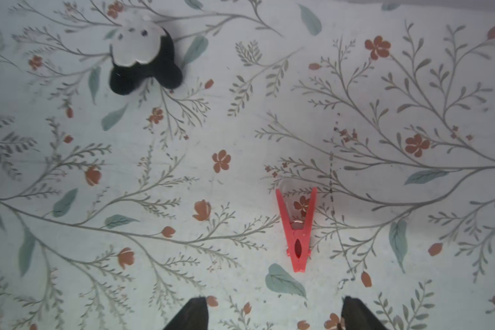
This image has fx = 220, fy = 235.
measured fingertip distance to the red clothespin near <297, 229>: 68 millimetres
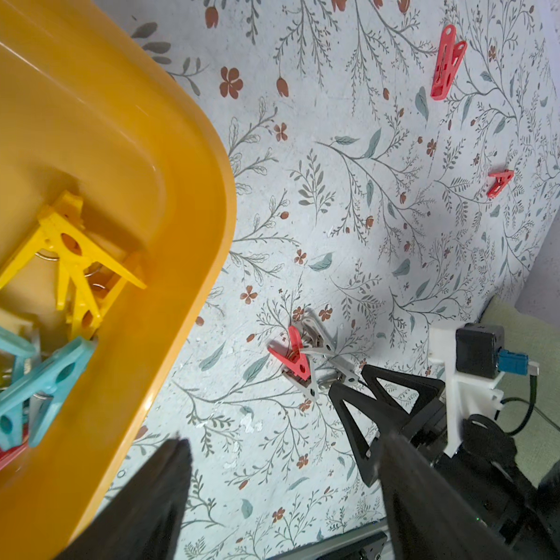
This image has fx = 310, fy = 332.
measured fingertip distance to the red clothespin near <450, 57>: 356 millimetres
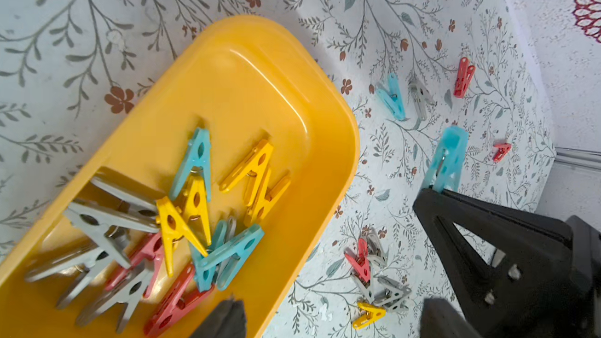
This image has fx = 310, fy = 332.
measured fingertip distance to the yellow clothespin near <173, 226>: 180 millimetres
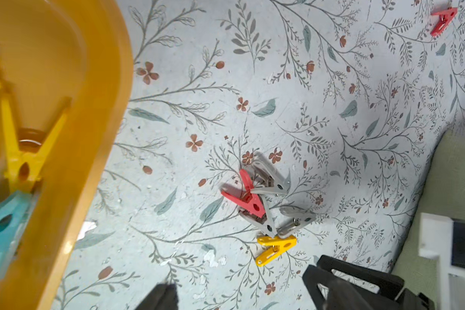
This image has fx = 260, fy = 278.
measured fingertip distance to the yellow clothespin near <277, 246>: 219 millimetres
